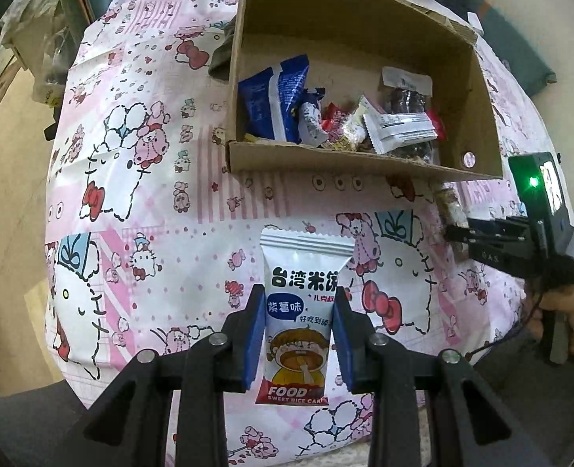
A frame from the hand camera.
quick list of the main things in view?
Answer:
cardboard box, assorted packets, patterned cloth, black grippers
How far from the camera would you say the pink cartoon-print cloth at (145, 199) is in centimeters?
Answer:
Roughly 18.8 cm
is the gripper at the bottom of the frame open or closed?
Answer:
It's partly open, with its fingers on either side of a packet.
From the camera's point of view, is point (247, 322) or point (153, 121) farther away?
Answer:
Point (153, 121)
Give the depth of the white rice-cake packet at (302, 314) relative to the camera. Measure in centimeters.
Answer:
Roughly 10.6 cm
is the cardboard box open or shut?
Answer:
open at the top
